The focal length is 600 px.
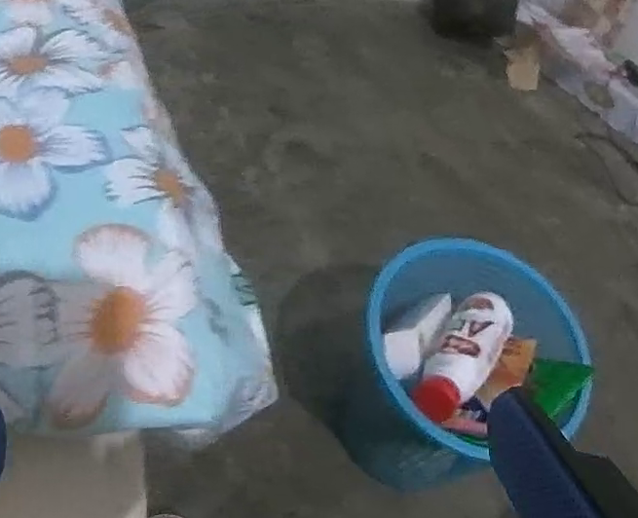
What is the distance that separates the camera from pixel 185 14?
1.049 metres

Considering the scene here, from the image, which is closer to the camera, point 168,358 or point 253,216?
point 168,358

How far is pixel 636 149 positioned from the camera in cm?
123.2

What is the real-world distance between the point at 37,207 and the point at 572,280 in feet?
2.784

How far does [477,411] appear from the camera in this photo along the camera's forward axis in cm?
51.2

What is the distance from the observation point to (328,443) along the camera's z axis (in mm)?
623

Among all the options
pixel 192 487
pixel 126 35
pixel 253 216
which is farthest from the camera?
pixel 253 216

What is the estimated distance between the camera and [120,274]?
0.173m

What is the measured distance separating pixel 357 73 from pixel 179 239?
37.27 inches

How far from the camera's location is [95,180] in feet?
0.619

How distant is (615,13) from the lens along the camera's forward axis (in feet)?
4.200

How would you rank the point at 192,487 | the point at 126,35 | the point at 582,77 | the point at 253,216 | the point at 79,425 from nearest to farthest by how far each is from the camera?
the point at 79,425, the point at 126,35, the point at 192,487, the point at 253,216, the point at 582,77

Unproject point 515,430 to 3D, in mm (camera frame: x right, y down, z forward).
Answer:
(37, 31, 103)

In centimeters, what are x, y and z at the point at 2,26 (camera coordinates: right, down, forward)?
(-14.3, -10.7, 23.1)

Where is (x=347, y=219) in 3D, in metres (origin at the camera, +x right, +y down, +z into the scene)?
(0.040, -0.055, 0.830)

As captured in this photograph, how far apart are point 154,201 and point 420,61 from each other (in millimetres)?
1075

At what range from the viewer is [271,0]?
1167 millimetres

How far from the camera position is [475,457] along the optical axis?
17.70 inches

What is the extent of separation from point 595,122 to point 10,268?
133.2 cm

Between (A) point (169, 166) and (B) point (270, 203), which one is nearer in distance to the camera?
(A) point (169, 166)

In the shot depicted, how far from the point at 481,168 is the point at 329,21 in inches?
18.09

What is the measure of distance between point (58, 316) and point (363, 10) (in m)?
1.242

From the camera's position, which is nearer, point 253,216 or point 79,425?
point 79,425
